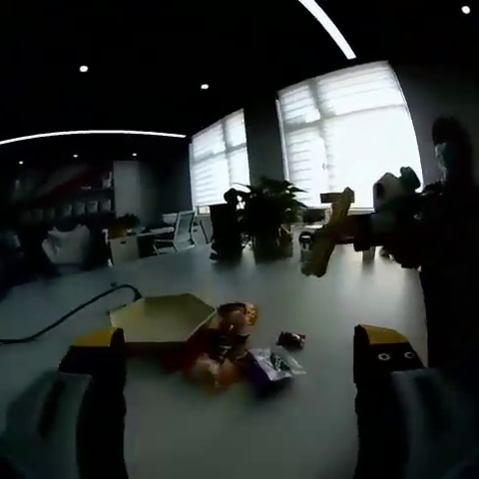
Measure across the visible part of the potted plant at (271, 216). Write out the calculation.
Real size ≈ 31.3 cm
Opposite edges: (240, 229), (303, 205)
Apparent size = √((303 − 240)² + (229 − 205)²) = 67 px
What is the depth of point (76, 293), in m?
0.52
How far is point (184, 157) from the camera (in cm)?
420.9
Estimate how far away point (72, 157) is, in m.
3.35
